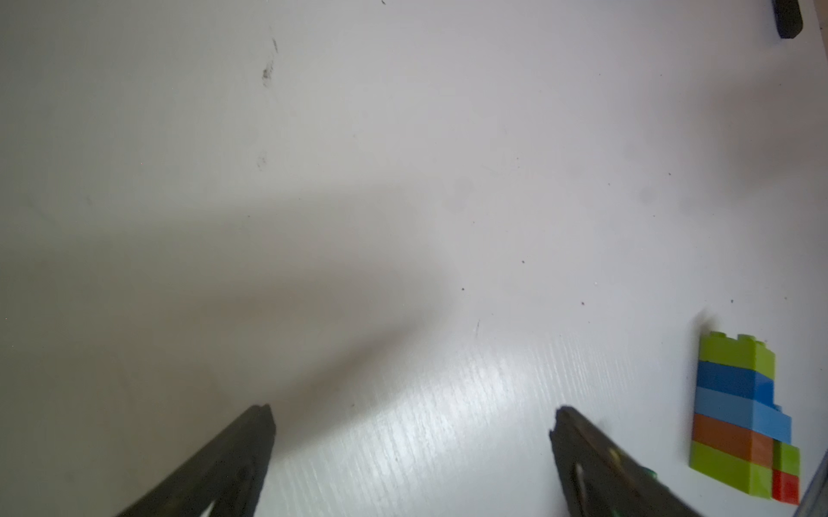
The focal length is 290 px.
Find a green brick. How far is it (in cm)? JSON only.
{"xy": [743, 352], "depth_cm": 21.4}
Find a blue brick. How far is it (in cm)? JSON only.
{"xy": [729, 408], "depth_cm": 21.1}
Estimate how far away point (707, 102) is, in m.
0.270
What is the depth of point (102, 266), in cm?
9.7
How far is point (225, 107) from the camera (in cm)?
11.5
